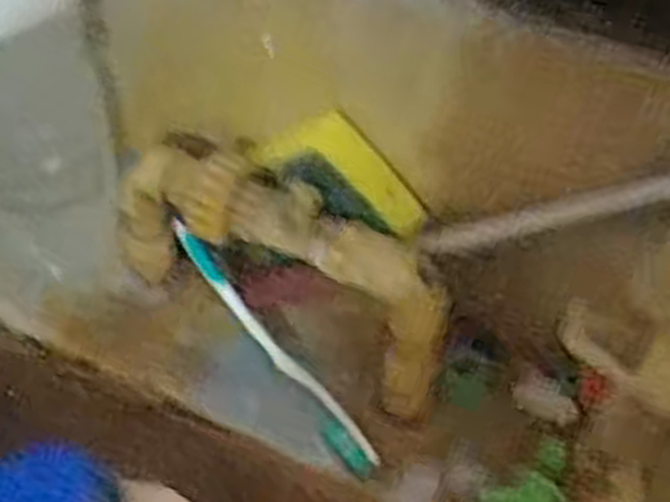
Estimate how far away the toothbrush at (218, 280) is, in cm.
58.8
